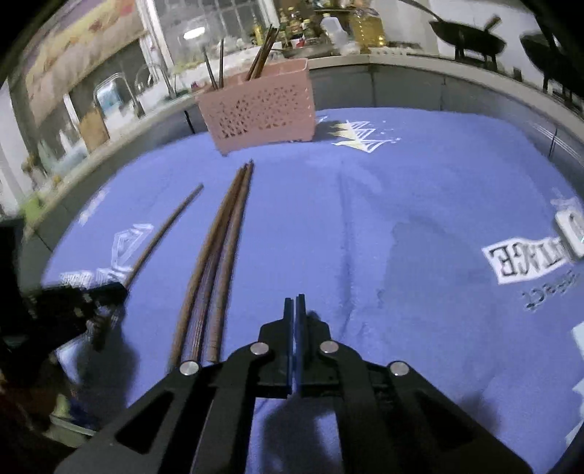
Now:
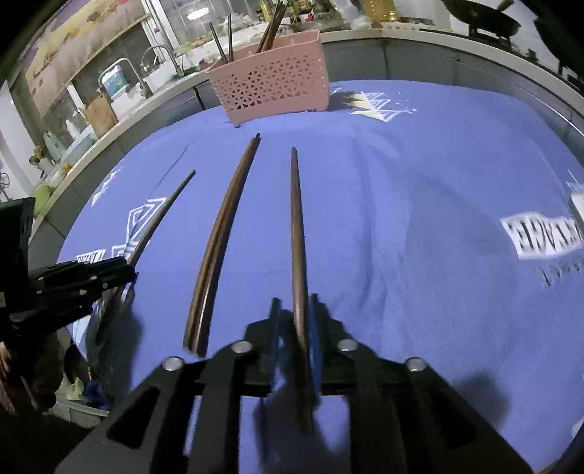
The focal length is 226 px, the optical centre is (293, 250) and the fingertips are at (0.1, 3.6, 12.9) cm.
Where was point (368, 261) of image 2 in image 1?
[347, 298]
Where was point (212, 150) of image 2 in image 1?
[200, 178]
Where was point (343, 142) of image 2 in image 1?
[327, 175]
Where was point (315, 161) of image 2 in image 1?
[299, 195]
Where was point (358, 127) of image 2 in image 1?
[342, 159]
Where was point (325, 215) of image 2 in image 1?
[307, 251]
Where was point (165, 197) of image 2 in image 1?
[153, 223]
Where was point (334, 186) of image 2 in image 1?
[317, 221]
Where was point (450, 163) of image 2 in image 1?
[434, 192]
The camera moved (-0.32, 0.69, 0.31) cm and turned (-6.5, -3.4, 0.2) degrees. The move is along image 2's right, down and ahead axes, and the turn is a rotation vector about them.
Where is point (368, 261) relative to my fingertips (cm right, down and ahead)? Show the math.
Same point in image 1: (347, 298)
Lens distortion: too large to triangulate
Depth: about 13.2 cm
Right of the camera = (x - centre x) * depth / focal length = (368 - 293) * 13.2 / 226 = 4.4 cm
Down from the camera = (y - centre y) * depth / focal length = (261 - 250) * 13.2 / 226 = 0.6 cm
From the fingertips = (right, down, depth) - fingertips = (4.4, 0.6, 13.2) - (0.1, 3.6, 12.9) = (4.3, -3.0, 0.3) cm
Between the fingers? no
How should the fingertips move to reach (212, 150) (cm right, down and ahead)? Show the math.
Same point in image 1: (200, 178)
Lens distortion: too large to triangulate
Depth: about 27.7 cm
Right of the camera: about -11.2 cm
Down from the camera: about -13.9 cm
From the fingertips = (right, down, depth) - fingertips = (-11.2, -13.9, 27.7) - (0.1, 3.6, 12.9) = (-11.3, -17.5, 14.8) cm
Between the fingers? no
